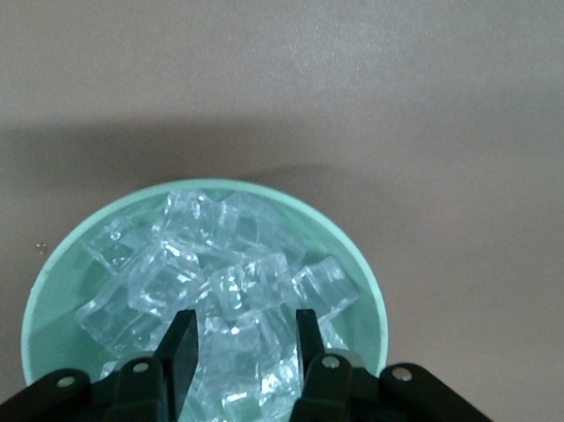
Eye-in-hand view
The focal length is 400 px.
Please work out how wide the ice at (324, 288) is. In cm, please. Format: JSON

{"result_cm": 2.2}

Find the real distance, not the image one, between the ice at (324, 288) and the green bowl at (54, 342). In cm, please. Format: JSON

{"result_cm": 10.7}

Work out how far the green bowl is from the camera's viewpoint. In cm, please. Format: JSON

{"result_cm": 15.2}

